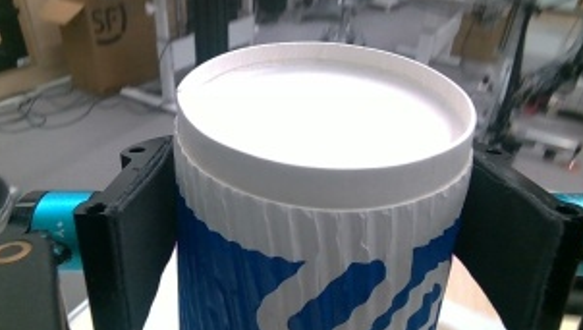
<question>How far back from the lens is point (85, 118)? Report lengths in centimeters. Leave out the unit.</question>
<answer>215.6</answer>
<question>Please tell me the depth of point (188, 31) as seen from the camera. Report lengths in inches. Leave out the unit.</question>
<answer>88.5</answer>
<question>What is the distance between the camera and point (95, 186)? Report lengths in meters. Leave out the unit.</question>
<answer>1.688</answer>
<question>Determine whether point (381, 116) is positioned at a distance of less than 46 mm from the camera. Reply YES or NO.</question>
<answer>NO</answer>
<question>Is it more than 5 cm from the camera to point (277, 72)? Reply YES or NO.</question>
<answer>YES</answer>
